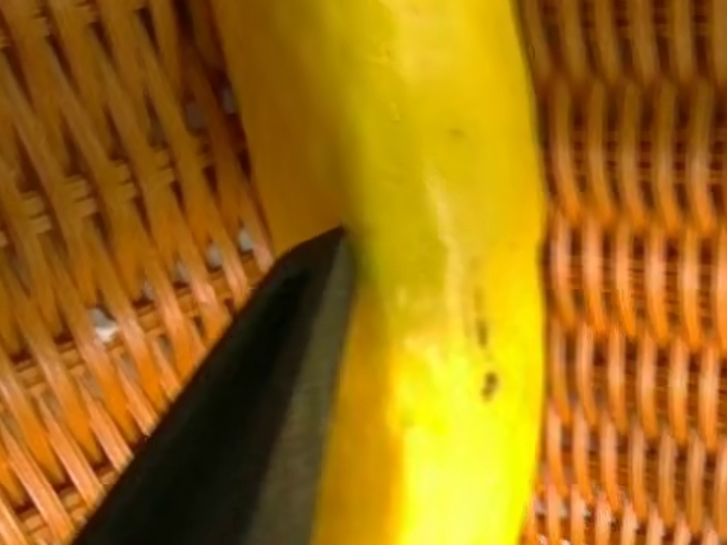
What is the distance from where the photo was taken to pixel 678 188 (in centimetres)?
14.1

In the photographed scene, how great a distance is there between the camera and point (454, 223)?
0.418 ft

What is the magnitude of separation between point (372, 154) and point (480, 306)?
0.086 ft

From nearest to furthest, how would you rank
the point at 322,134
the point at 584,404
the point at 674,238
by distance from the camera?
the point at 322,134, the point at 674,238, the point at 584,404

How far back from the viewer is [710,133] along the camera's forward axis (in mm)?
133

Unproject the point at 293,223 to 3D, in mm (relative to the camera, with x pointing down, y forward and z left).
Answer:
(-7, 135, 9)

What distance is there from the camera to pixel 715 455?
16.7 centimetres

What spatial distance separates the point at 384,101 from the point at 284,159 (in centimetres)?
1.8

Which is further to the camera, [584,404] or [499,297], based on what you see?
[584,404]

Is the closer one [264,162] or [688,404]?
[264,162]

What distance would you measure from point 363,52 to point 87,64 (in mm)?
36

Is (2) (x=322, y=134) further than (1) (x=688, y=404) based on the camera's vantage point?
No

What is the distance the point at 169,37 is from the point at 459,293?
5.1cm

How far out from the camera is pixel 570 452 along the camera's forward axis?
0.609ft

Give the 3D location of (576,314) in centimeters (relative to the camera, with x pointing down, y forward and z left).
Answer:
(0.7, 16.6, -3.7)

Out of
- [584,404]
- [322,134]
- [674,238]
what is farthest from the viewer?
[584,404]

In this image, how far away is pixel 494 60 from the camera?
126 millimetres

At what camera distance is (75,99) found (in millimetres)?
132

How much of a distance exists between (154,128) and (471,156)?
0.04 meters

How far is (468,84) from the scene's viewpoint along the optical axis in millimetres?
123

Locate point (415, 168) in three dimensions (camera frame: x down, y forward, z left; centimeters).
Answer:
(-1.3, 12.4, -0.7)

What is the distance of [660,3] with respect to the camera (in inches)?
5.07

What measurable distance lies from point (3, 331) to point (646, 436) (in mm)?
106
